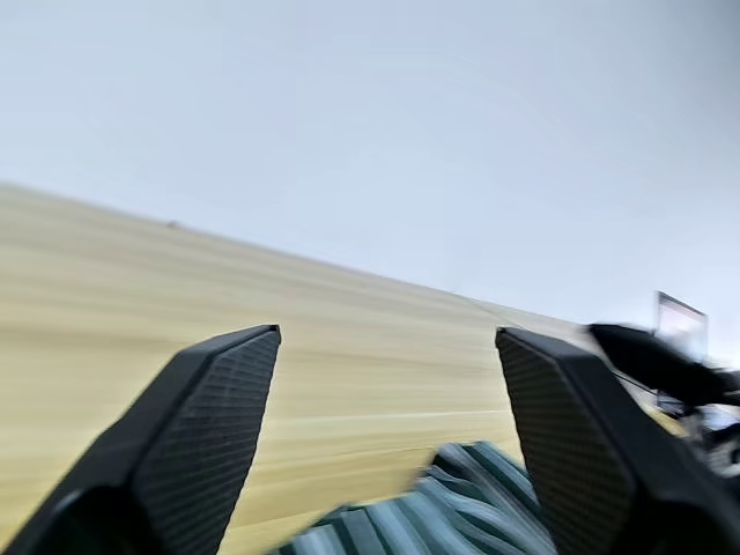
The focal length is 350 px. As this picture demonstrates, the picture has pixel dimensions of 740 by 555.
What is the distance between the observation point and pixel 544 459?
72 mm

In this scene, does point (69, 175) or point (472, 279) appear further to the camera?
point (472, 279)

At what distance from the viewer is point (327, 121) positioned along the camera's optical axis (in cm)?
61.0

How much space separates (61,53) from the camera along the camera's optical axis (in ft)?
1.452

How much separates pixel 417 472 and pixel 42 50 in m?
0.667

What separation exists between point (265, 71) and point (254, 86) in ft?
0.091

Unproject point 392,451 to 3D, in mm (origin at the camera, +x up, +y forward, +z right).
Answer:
(-131, 302, 12)

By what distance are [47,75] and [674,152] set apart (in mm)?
1325

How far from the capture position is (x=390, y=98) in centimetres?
63.6

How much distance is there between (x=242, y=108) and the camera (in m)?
0.553

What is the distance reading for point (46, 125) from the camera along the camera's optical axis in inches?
18.45

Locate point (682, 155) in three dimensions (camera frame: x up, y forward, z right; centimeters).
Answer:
(39.4, 94.9, 83.1)

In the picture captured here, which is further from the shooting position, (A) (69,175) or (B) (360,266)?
(B) (360,266)

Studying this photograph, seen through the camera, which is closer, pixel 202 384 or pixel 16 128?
pixel 202 384

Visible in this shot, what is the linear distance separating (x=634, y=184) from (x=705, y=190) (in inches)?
12.06

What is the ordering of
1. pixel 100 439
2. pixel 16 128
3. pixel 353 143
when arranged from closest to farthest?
pixel 100 439 → pixel 16 128 → pixel 353 143

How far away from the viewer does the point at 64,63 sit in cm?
44.8

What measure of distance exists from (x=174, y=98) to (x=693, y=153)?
1.255m

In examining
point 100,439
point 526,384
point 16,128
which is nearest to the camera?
point 100,439

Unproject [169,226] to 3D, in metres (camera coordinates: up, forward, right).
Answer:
(0.125, 0.594, -0.354)

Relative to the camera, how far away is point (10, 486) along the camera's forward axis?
0.177m

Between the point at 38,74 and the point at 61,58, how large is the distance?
3.6cm

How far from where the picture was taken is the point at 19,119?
0.453 m
